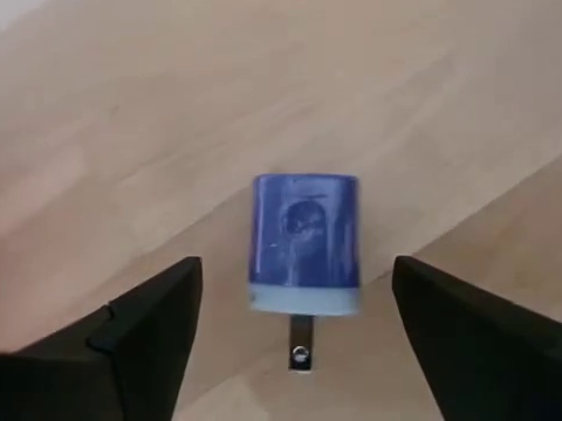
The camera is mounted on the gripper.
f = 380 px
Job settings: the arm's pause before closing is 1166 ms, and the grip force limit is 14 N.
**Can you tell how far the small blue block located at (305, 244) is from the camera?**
Approximately 9.3 cm.

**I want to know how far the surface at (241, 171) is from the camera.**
Approximately 12.2 cm.

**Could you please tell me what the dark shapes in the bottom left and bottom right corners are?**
The gripper's fingers.

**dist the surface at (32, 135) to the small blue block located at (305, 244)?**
Approximately 10.2 cm.

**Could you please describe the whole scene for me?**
A small object sits on a light, wood-like surface, seen from above. It has a glossy blue body, a pale band along its lower edge and a dark narrow strip with a round hole or stud sticking out below. Two dark gripper fingers reach in from the bottom corners of the view.

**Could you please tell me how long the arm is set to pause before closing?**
The arm is set to pause for 1166 ms before closing.

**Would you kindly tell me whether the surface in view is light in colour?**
Yes, it is light.

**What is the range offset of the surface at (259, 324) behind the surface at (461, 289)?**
Approximately 3.8 cm.

